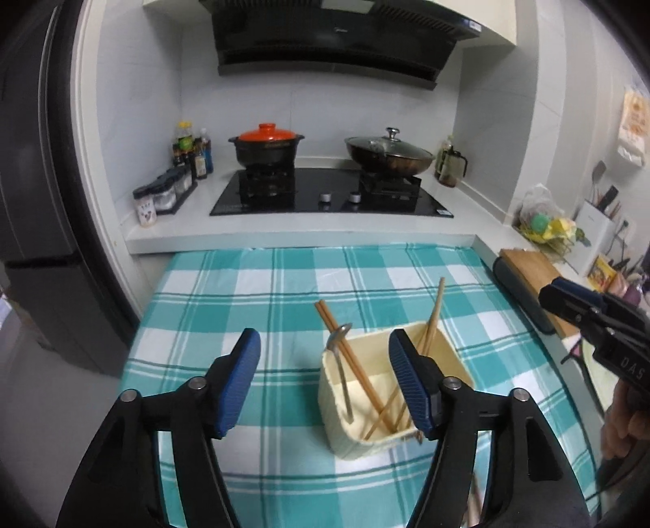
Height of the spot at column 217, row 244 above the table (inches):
0.8
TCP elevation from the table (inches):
9.7
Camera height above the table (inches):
14.0
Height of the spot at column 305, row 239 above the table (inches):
1.0
